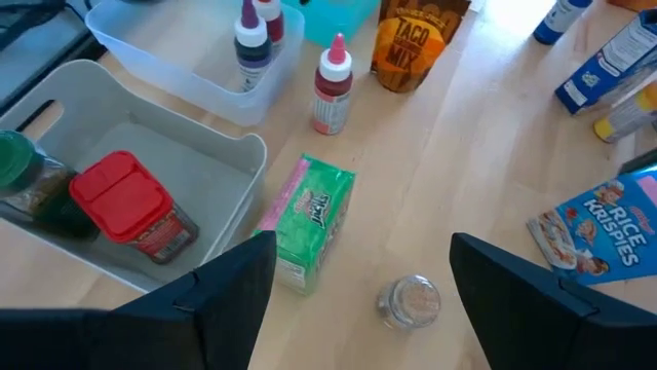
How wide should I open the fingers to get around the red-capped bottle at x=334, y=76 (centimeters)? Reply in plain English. The red-capped bottle at x=334, y=76 has a width of 3.3 cm.
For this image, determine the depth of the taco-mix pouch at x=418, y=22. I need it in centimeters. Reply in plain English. From the viewpoint of this photo, the taco-mix pouch at x=418, y=22 is 32.3 cm away.
